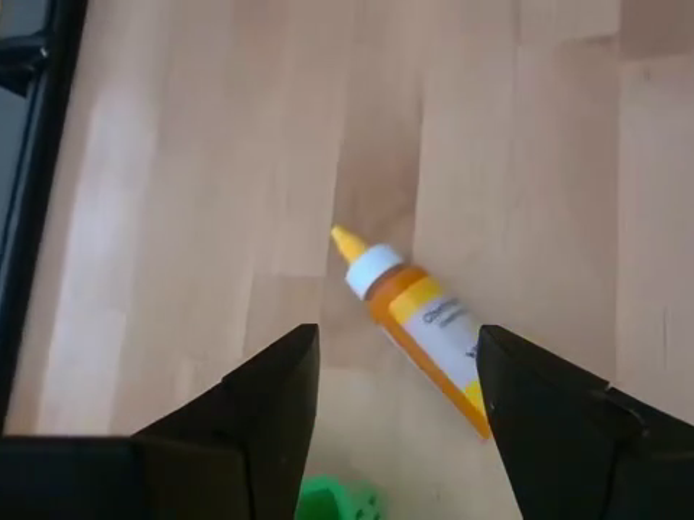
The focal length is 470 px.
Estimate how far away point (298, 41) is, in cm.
29.0
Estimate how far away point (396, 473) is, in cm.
22.4
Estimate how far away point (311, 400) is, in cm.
9.3
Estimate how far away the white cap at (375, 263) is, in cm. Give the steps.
True size ≈ 2.6 cm
Edge pixels: (351, 286), (392, 248)
Size in the image = √((392 − 351)² + (286 − 248)²) = 56 px
Distance from the camera = focal length × true size ÷ size in the image = 470 × 2.6 ÷ 56 = 21.8 cm
